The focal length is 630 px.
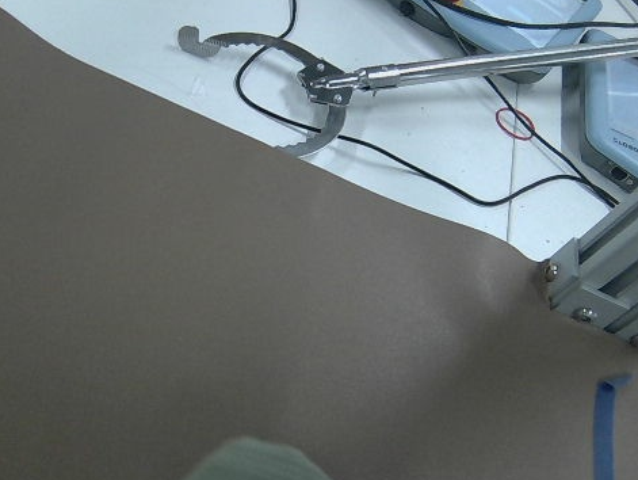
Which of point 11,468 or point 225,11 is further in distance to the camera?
point 225,11

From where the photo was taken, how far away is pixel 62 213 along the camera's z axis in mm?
260

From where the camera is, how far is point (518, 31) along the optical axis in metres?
0.656

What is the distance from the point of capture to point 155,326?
24.4 cm

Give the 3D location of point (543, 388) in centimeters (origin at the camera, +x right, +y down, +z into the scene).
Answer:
(10.3, 6.8, 29.4)

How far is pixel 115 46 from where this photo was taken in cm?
48.9

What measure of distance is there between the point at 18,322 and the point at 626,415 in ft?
0.885

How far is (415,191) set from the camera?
0.510 m

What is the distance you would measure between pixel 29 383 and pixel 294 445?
0.099 m

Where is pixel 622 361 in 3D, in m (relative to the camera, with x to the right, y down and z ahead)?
(0.150, 0.060, 0.320)

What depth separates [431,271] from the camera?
1.026ft

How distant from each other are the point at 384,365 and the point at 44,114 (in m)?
0.193

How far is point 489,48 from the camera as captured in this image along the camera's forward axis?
0.631 m

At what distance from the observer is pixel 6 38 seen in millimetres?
308

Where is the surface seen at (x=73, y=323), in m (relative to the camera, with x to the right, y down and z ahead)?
(-0.093, 0.032, 0.233)

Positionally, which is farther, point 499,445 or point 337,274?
point 337,274

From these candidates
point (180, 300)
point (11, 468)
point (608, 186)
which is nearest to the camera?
point (11, 468)

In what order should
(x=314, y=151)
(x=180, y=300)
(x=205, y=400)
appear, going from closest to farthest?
(x=205, y=400), (x=180, y=300), (x=314, y=151)

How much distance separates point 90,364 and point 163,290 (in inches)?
1.69

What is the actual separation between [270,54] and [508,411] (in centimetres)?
37.8

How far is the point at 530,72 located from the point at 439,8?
109 millimetres

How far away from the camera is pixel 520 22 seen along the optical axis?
66.3 centimetres
